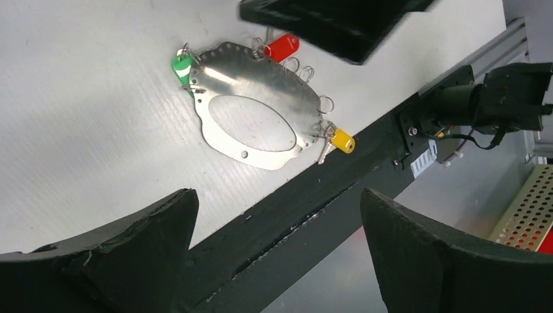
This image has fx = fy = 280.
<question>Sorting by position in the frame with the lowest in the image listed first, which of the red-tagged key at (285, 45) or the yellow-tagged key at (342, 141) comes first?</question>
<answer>The yellow-tagged key.</answer>
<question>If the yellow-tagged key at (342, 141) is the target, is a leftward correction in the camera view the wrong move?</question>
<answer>Yes.</answer>
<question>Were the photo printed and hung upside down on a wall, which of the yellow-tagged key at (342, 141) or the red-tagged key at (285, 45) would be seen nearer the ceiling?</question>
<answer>The yellow-tagged key.</answer>
